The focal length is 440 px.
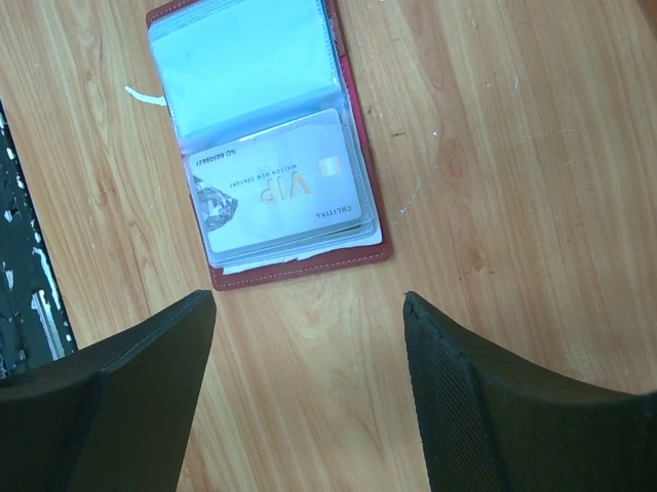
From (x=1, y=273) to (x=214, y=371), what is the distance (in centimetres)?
17.5

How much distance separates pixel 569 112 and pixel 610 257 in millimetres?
66

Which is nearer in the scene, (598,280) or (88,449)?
(88,449)

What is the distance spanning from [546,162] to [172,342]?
17.2cm

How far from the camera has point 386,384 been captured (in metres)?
0.232

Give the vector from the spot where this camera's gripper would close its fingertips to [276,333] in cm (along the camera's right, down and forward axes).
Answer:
(-2.1, 3.0, 9.8)

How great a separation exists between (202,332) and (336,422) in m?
0.137

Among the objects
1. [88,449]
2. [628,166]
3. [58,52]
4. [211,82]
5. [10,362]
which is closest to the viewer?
[88,449]

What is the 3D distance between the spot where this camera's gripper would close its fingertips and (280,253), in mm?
82

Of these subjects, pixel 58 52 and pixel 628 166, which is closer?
pixel 628 166

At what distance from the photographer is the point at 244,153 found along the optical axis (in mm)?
224

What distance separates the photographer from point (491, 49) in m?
0.196

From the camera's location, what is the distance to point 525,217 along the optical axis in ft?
0.663

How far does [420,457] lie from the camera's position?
23.3cm

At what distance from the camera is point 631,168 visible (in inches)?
7.38

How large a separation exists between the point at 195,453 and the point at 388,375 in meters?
0.138

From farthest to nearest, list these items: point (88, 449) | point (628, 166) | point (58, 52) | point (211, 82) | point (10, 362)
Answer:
point (10, 362)
point (58, 52)
point (211, 82)
point (628, 166)
point (88, 449)

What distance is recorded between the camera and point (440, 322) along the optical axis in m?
0.113

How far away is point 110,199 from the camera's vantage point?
26.8cm

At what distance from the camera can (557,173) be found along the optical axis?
0.642 feet

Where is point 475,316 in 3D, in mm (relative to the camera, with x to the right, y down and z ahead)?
(71, 34, 215)

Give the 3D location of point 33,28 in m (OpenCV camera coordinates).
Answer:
(-0.183, -0.135, 0.267)

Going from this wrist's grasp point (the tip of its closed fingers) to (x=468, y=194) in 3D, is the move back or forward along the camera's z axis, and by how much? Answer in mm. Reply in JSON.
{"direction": "forward", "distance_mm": 59}

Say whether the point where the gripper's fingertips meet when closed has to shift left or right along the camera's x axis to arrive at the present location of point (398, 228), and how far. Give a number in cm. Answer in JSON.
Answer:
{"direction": "right", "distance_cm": 4.3}

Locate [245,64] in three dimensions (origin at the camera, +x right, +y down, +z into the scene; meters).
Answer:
(-0.041, -0.091, 0.218)

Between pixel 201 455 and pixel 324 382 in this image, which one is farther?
pixel 201 455

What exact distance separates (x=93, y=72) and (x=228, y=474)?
0.257m
